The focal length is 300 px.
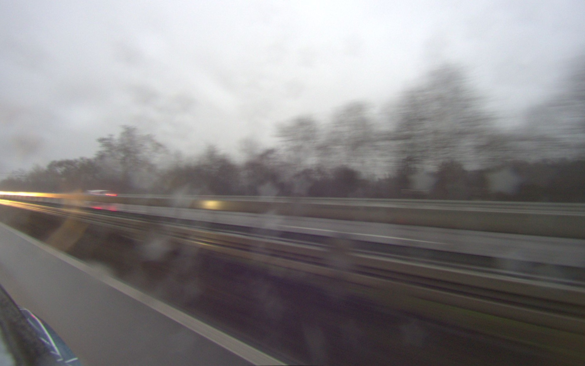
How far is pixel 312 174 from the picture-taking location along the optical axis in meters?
25.3

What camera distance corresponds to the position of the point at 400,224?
3049mm

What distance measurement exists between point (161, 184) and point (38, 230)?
32.6 m

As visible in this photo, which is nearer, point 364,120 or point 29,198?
point 29,198

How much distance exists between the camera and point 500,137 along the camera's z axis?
17.1m

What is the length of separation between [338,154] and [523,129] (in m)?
11.8

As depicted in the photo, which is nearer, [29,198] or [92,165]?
[29,198]

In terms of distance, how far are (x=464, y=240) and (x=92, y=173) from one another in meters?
68.0

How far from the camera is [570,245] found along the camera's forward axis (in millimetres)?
2313

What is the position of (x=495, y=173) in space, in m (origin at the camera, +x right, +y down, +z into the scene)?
(12.04, -0.46, 17.60)

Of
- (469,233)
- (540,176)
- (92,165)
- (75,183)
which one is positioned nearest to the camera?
(469,233)

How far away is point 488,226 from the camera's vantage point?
2.62 metres

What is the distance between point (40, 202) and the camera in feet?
48.4

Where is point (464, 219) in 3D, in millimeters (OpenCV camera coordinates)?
(1584, 329, 2727)

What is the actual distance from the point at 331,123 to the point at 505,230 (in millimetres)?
22764

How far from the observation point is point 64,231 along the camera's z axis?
32.6 feet

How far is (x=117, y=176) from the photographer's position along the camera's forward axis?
171ft

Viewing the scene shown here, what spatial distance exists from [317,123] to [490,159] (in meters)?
12.4

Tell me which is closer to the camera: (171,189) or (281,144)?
(281,144)

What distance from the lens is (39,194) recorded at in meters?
13.7

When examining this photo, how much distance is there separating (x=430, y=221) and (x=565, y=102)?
1756cm

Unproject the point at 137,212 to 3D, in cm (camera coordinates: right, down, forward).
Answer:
(-412, 81, 834)

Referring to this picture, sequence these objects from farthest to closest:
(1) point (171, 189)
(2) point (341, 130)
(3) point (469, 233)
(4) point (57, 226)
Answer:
(1) point (171, 189)
(2) point (341, 130)
(4) point (57, 226)
(3) point (469, 233)
